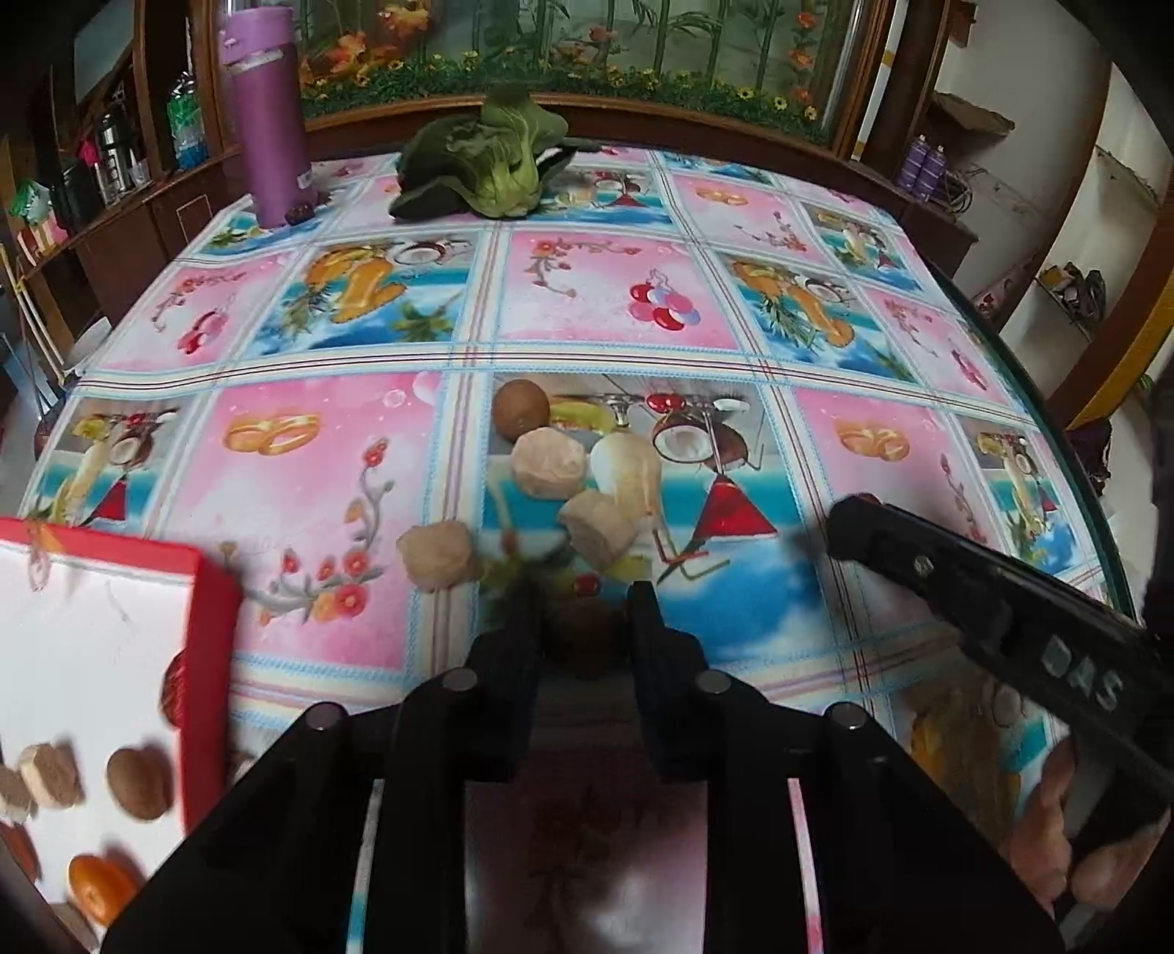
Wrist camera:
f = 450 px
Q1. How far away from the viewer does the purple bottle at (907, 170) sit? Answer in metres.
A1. roughly 0.842 metres

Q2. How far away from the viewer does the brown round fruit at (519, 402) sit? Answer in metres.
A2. roughly 0.157 metres

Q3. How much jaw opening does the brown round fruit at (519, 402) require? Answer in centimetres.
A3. roughly 2.1 centimetres

